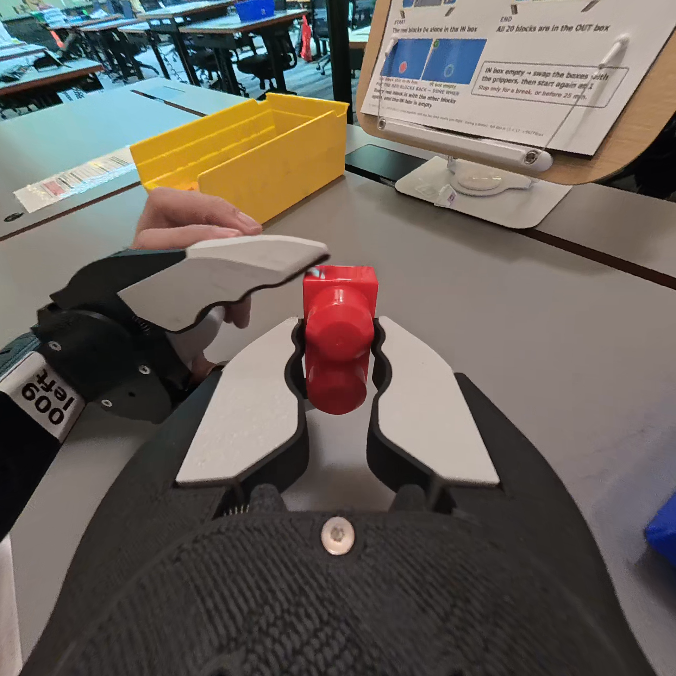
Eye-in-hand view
<question>how much further back is the yellow box near (x=248, y=153) compared to the wooden stand near (x=639, y=134)
Measure in cm.</question>
<answer>13.0 cm, approximately.</answer>
<question>what's the real distance the red block near (x=340, y=340) to the yellow box near (x=248, y=153)
Measure in cm.</question>
<answer>Best guess: 37.4 cm.</answer>
<question>The grey counter near (x=512, y=329) or the red block near (x=340, y=340), which one's closer?</question>
<answer>The red block is closer.</answer>
